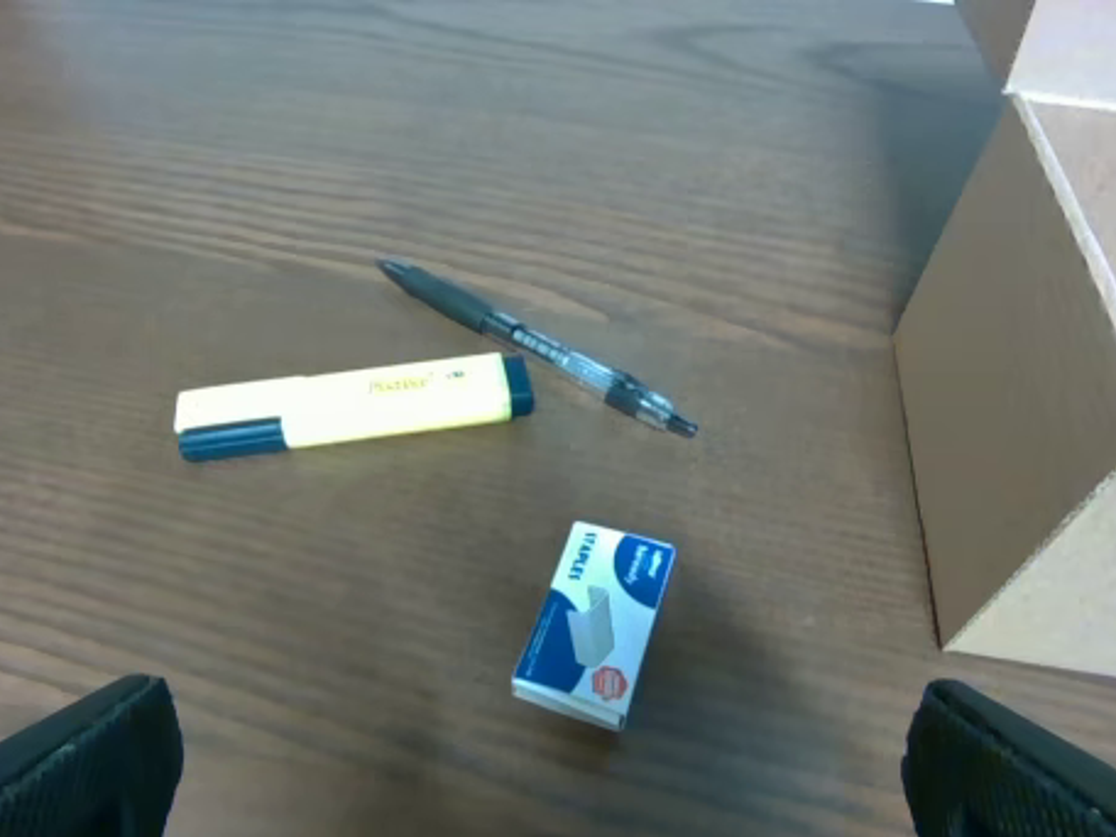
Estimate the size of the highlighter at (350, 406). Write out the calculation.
Physical size ≈ 11.6 cm
Edge pixels: (174, 427), (529, 385)
Apparent size = sqrt((529 - 174)^2 + (427 - 385)^2) = 357 px
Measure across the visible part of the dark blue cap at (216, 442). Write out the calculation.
Physical size ≈ 3.3 cm
Edge pixels: (179, 447), (283, 434)
Apparent size = sqrt((283 - 179)^2 + (447 - 434)^2) = 105 px
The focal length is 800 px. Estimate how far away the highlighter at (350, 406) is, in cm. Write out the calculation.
Distance from the camera = focal length * physical size / apparent size = 800 * 11.6 / 357 = 26.0 cm
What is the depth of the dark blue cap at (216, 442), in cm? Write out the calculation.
Distance from the camera = focal length * physical size / apparent size = 800 * 3.3 / 105 = 25.1 cm
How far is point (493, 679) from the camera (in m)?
0.219
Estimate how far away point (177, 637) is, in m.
0.225
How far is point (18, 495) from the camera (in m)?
0.253
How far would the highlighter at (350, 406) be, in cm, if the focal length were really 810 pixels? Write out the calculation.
Distance from the camera = focal length * physical size / apparent size = 810 * 11.6 / 357 = 26.3 cm
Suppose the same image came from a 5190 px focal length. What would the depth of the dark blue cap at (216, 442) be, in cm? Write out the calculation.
Distance from the camera = focal length * physical size / apparent size = 5190 * 3.3 / 105 = 163.1 cm
